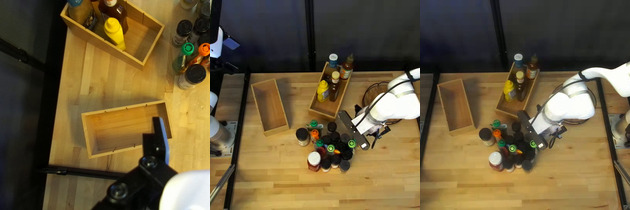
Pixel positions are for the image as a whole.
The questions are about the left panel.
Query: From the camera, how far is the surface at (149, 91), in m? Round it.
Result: That's 0.67 metres.
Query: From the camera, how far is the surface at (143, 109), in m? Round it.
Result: That's 0.66 metres.
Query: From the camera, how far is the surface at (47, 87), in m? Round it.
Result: That's 0.94 metres.
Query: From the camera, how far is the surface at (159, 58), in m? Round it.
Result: That's 0.68 metres.
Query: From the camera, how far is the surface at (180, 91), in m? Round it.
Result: That's 0.66 metres.
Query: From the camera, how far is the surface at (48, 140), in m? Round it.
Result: That's 0.99 metres.
